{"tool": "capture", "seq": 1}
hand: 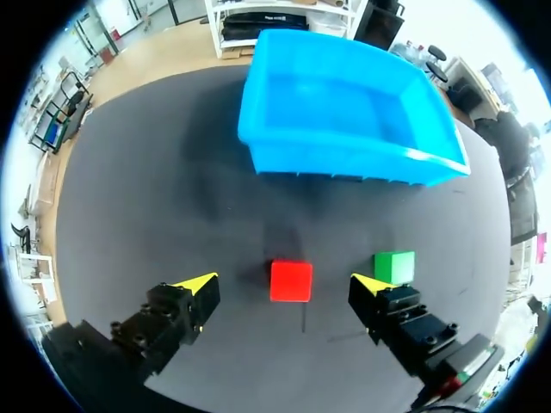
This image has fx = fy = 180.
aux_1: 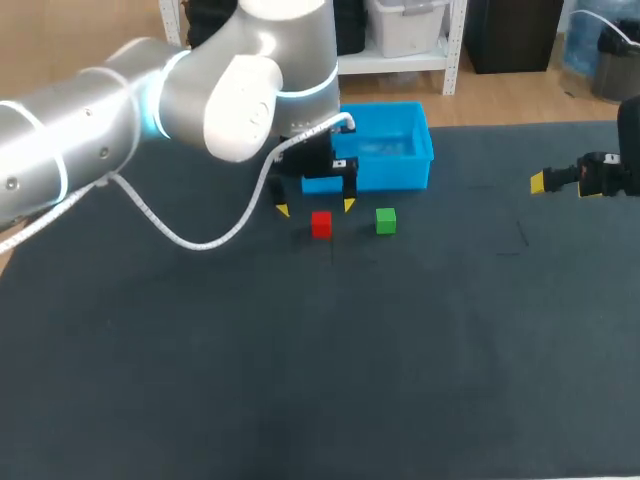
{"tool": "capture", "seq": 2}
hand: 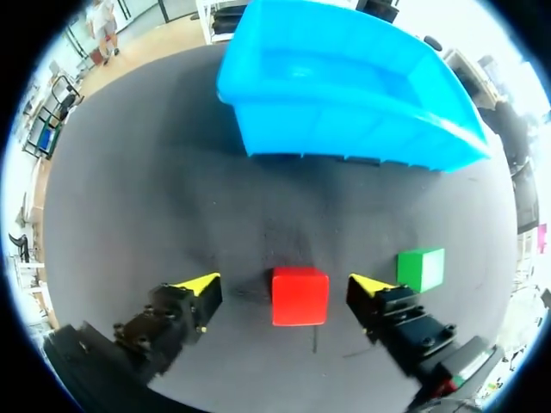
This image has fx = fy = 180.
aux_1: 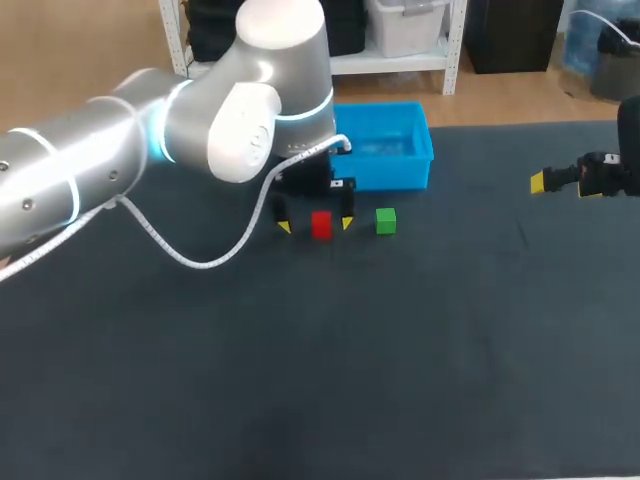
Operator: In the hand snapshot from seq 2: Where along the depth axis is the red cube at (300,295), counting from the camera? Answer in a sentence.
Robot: The range from the camera to the red cube at (300,295) is 0.086 meters.
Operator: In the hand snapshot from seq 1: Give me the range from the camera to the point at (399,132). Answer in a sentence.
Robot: The range from the camera to the point at (399,132) is 0.187 meters.
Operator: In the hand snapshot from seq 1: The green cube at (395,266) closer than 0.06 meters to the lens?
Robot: no
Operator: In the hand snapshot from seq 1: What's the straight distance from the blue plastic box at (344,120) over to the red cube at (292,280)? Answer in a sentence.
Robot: The real-world distance between the blue plastic box at (344,120) and the red cube at (292,280) is approximately 0.176 meters.
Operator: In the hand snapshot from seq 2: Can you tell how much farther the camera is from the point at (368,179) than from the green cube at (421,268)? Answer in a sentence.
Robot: Seen from the camera, the point at (368,179) lies further off than the green cube at (421,268) by about 0.036 meters.
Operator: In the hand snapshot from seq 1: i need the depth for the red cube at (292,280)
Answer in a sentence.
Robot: The z-distance from the camera to the red cube at (292,280) is 0.123 meters.
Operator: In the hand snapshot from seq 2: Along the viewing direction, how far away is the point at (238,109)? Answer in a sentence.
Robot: In camera coordinates, the point at (238,109) has a depth of 0.072 meters.
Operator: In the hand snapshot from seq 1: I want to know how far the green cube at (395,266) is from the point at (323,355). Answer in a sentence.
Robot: The estimated distance from the point at (323,355) to the green cube at (395,266) is 0.115 meters.
